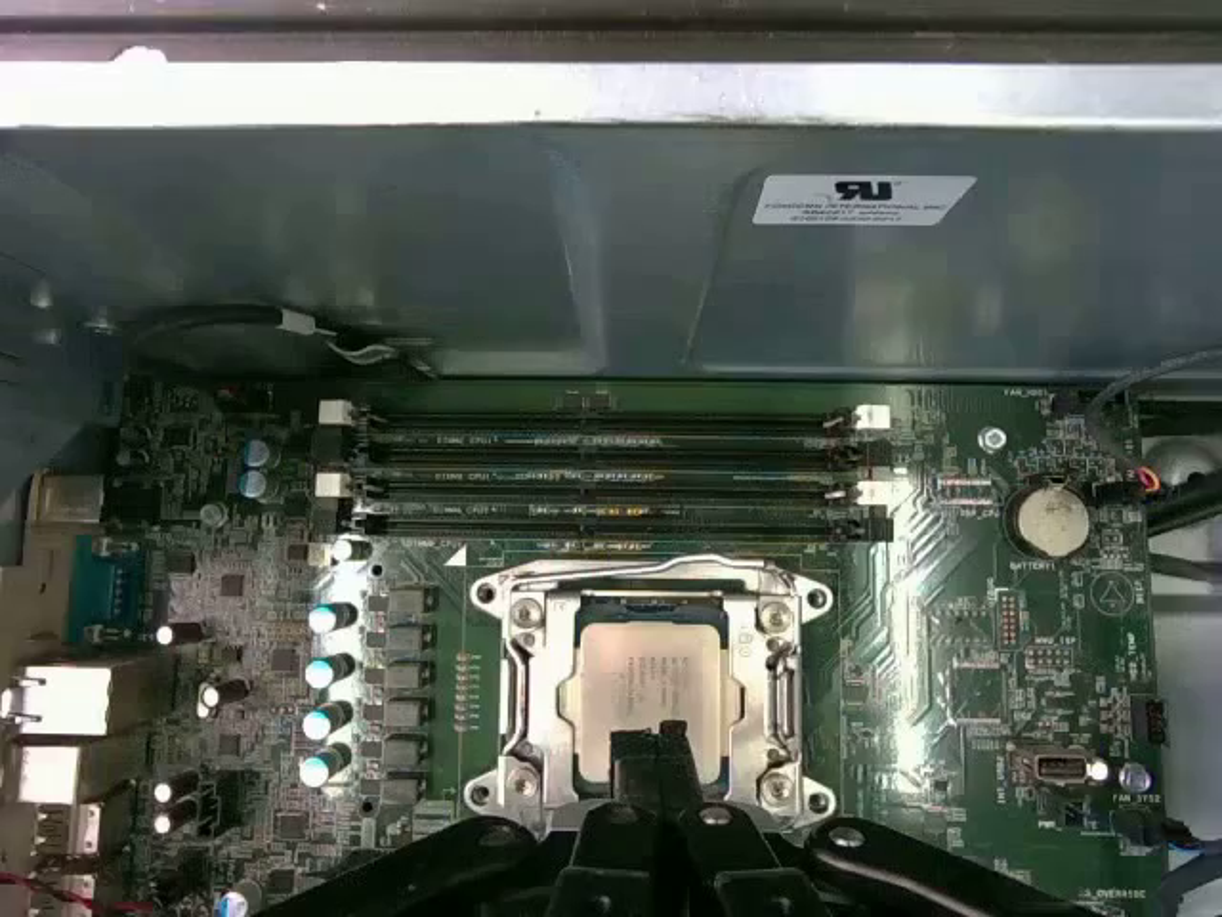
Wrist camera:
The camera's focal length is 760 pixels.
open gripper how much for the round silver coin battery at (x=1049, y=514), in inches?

0.9 in.

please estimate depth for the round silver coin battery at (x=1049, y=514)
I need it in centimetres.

21.3 cm.

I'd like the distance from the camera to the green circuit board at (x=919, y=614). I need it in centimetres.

21.5 cm.

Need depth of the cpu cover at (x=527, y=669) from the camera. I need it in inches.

8.3 in.

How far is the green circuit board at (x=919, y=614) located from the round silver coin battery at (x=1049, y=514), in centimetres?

4.6 cm.

